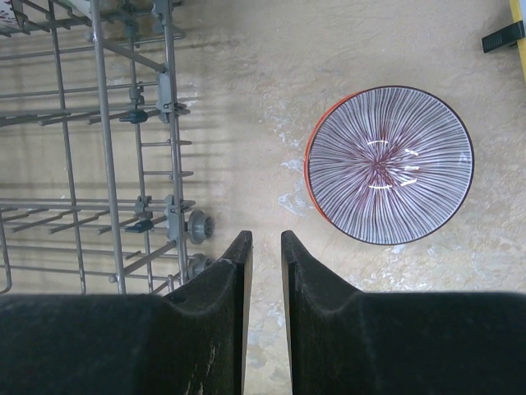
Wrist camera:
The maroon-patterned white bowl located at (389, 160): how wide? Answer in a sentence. My estimate is 11.4 cm.
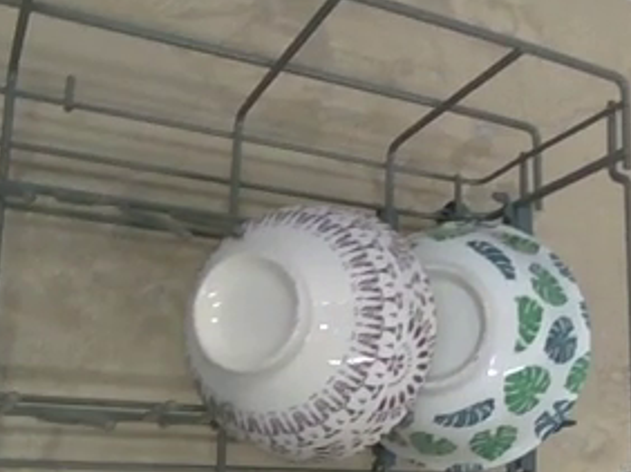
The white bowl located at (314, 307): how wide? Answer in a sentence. My estimate is 9.9 cm.
